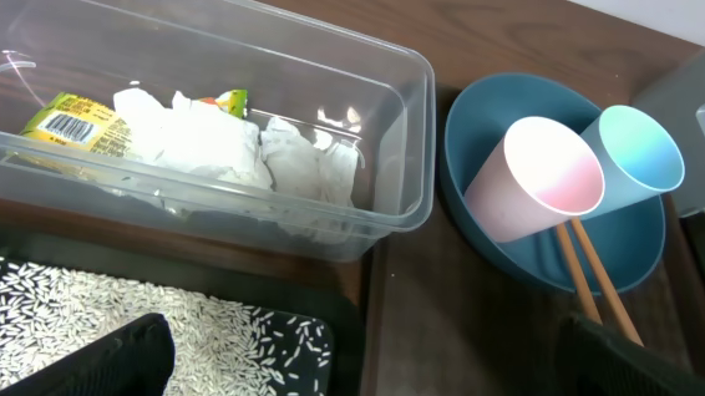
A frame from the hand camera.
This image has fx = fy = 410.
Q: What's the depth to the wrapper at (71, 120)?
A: 26.7cm
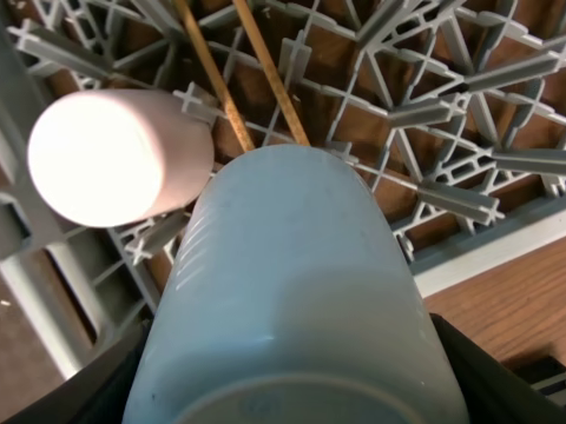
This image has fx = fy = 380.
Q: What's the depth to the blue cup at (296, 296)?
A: 6.4cm
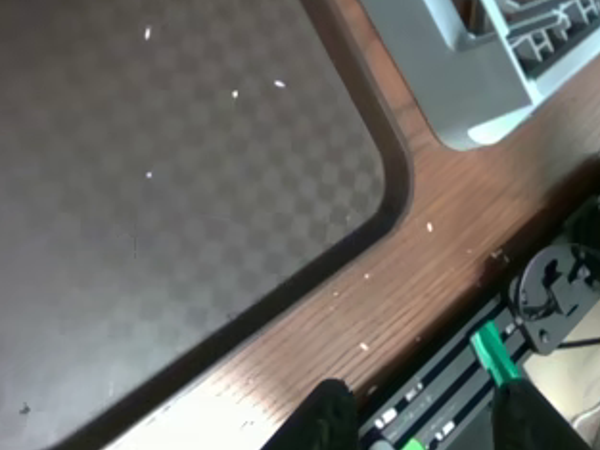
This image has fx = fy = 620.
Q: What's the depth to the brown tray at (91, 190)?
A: 34.7cm
